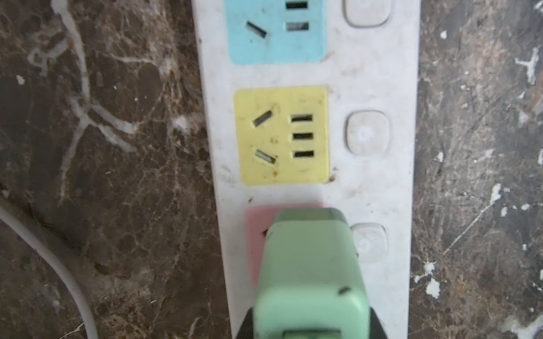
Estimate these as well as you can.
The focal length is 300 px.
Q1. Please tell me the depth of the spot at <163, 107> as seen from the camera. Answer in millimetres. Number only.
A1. 145

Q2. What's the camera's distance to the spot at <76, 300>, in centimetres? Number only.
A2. 16.5

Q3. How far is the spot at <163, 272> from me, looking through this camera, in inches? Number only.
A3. 6.7

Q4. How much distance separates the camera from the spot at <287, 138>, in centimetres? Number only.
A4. 11.0

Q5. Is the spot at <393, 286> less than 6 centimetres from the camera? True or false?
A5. False.

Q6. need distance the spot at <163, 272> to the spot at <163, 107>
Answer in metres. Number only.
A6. 0.082

